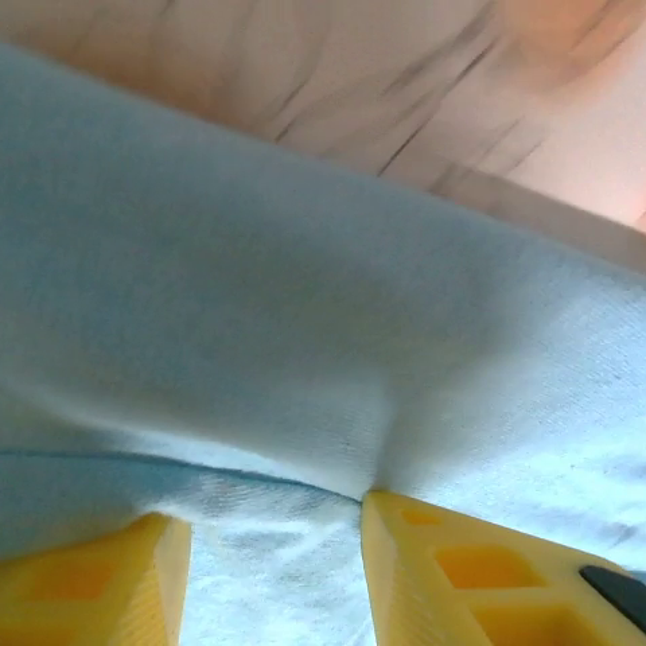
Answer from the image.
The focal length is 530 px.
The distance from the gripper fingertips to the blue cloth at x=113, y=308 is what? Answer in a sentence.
Right now, the blue cloth at x=113, y=308 is 5.0 cm from the gripper tips.
